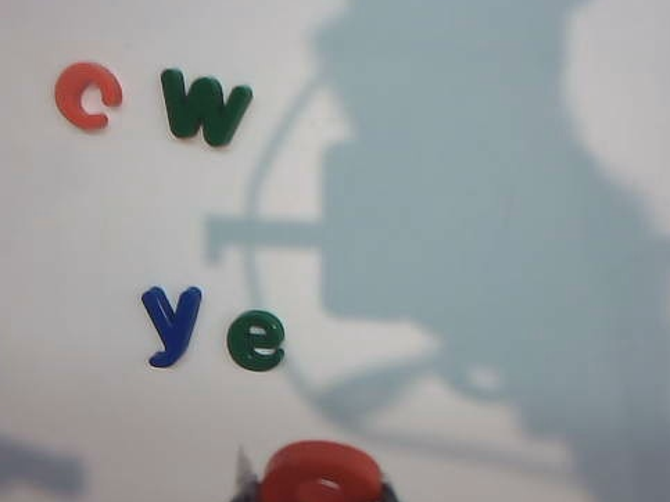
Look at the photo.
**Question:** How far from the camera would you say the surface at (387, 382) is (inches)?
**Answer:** ~9.7 in

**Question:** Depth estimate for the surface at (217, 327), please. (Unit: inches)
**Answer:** ~10.1 in

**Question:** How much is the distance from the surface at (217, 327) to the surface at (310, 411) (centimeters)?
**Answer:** ~5.0 cm

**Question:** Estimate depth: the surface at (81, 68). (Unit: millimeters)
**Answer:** ~239 mm

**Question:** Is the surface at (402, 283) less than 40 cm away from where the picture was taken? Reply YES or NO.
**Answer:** YES

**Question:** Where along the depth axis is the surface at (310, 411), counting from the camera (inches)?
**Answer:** ~10.1 in

